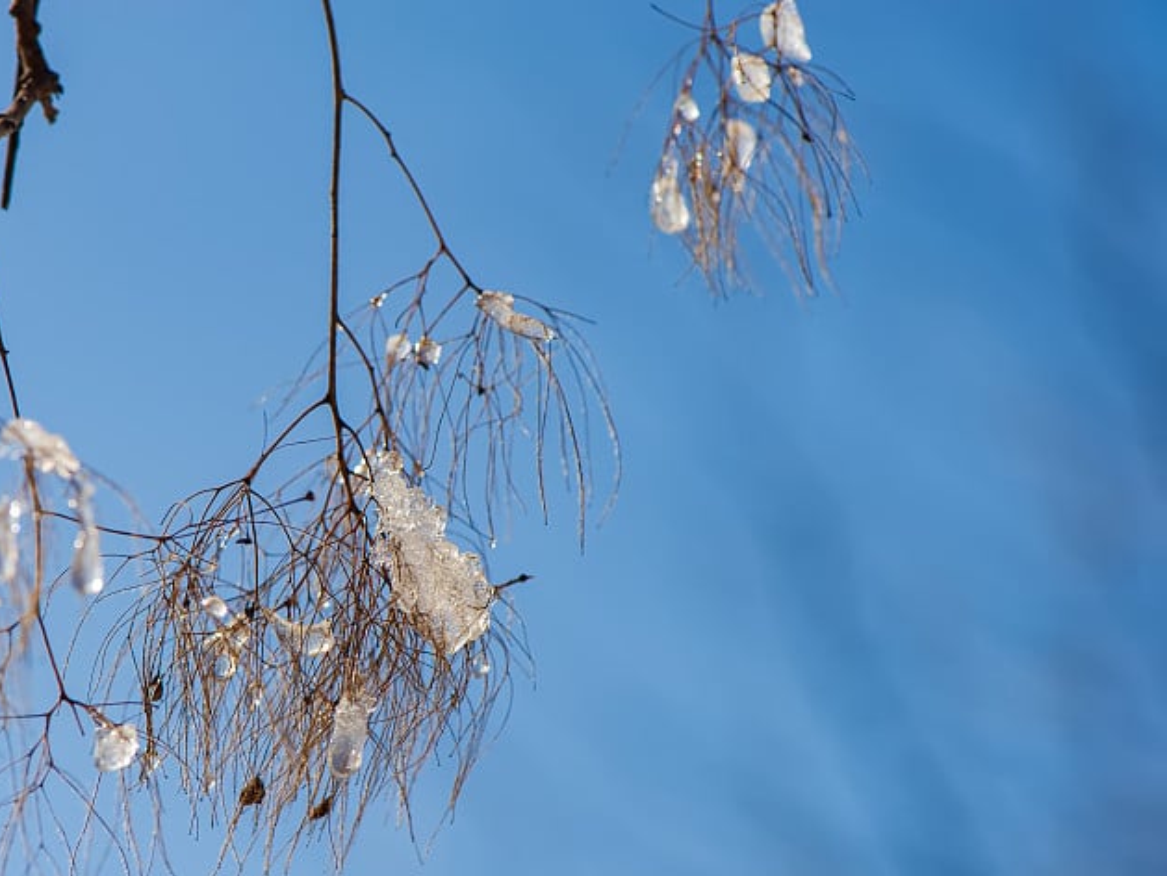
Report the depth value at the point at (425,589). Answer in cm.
It's 37.8 cm away.
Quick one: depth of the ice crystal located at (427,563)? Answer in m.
I'd say 0.379 m.
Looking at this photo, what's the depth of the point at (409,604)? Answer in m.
Approximately 0.378 m.
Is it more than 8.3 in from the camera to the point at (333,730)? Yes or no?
yes
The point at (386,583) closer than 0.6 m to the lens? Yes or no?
yes
